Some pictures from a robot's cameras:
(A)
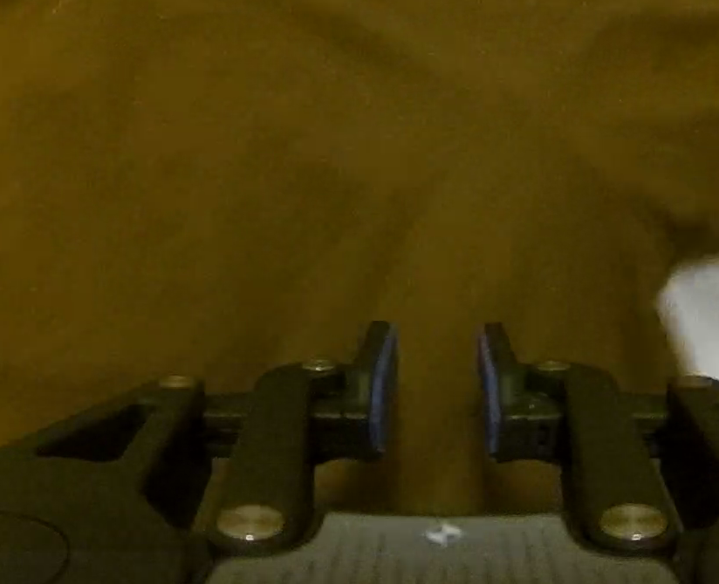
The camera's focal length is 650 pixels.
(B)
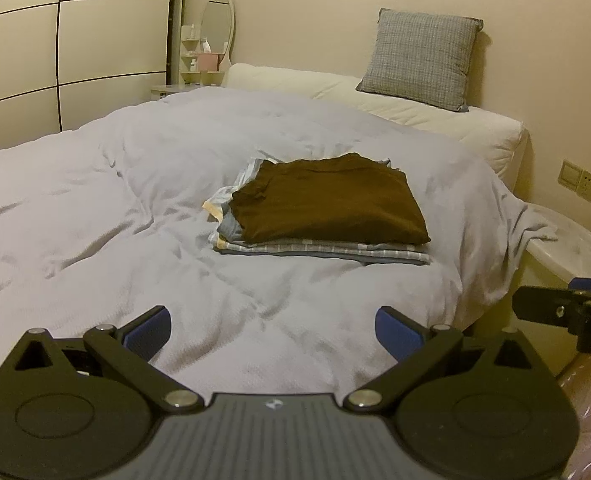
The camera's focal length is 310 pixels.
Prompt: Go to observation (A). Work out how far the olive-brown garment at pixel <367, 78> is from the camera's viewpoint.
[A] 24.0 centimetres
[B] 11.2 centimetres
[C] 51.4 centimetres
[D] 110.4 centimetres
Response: [A] 24.0 centimetres

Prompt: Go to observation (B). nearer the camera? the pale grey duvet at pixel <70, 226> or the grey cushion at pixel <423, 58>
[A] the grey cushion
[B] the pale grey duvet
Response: [B] the pale grey duvet

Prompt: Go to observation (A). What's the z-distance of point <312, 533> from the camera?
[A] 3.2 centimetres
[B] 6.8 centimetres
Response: [B] 6.8 centimetres

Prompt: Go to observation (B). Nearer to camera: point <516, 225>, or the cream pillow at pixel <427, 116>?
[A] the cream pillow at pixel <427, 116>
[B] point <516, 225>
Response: [B] point <516, 225>

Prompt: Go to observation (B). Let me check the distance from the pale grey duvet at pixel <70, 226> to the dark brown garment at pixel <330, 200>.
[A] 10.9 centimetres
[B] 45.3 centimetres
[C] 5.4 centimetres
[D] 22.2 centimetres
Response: [B] 45.3 centimetres

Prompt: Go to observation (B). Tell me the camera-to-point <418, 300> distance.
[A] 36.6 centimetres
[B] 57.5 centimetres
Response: [A] 36.6 centimetres

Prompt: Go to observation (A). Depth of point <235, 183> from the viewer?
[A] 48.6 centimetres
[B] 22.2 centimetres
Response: [B] 22.2 centimetres

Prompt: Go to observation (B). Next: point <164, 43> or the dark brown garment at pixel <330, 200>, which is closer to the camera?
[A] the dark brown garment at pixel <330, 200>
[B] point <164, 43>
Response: [A] the dark brown garment at pixel <330, 200>

